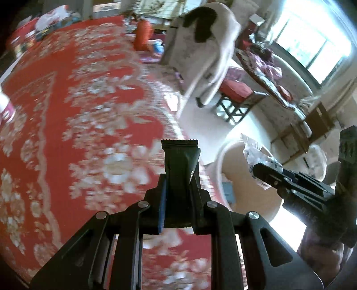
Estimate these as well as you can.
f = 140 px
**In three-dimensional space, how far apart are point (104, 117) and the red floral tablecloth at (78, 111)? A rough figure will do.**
I get 6 cm.

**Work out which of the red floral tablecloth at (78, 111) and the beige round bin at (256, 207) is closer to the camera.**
The red floral tablecloth is closer to the camera.

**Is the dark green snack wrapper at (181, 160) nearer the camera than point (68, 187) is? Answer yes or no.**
yes

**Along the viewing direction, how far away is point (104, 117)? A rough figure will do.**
Maybe 22 cm.

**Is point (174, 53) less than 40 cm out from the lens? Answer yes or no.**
no

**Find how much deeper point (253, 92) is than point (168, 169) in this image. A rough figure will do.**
Roughly 90 cm farther from the camera.

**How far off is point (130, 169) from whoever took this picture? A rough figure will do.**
Depth: 19 cm.

